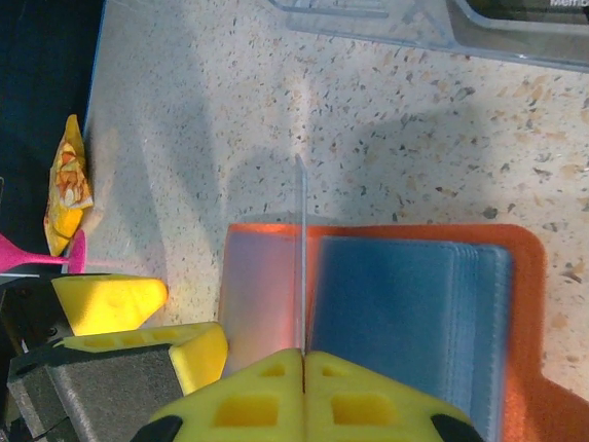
Does the orange-red leather-like card holder at [524, 271] sit beyond the 1.8 inches mark from the camera? Return a boolean.
True
Does the spot at [581, 304] sit beyond the 1.9 inches mark from the camera? Return a boolean.
True
Does the spot at [487, 431] sit beyond the 7 inches mark from the camera? Return a boolean.
False
Does the spot at [142, 432] sit beyond the 5.4 inches mark from the camera? Return a boolean.
False
Does the spot at [448, 49] sit beyond the 3 inches mark from the camera? Return a boolean.
True
Does the spot at [464, 399] sit beyond the 2 inches mark from the camera? Return a boolean.
True
What distance separates the spot at [163, 125] from the camera? Use inches. Digits only.
12.1
